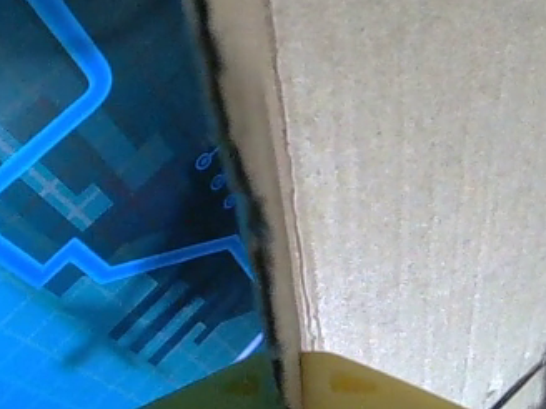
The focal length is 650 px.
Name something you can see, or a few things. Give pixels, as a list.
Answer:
- upright cardboard panel [488,57]

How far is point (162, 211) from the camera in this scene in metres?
0.58

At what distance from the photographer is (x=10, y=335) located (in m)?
0.54

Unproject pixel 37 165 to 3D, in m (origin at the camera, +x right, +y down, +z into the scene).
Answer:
(-0.166, -0.028, 0.462)

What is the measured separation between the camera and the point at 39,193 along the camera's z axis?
0.48 metres

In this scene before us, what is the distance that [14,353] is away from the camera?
21.95 inches

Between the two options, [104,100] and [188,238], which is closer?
[104,100]

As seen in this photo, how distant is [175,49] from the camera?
1.589 feet

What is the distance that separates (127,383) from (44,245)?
0.25 meters

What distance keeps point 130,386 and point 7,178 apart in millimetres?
333

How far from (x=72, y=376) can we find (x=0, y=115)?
30.4 centimetres

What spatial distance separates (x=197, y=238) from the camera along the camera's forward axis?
0.64 m

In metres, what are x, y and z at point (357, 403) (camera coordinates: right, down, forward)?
(0.010, 0.023, 0.077)

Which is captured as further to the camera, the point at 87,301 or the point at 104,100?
the point at 87,301

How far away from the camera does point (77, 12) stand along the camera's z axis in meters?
0.41

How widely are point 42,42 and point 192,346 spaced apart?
436mm

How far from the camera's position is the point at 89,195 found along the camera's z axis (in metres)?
0.51

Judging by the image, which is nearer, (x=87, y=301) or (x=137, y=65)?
(x=137, y=65)
